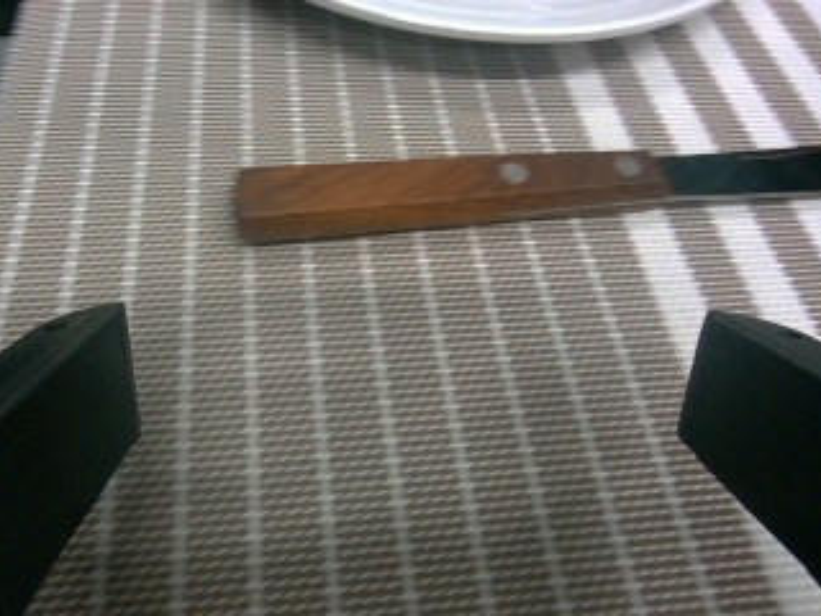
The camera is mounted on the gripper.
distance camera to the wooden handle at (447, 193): 12.7 centimeters
